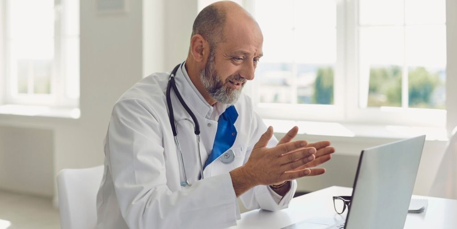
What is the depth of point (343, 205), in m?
1.60
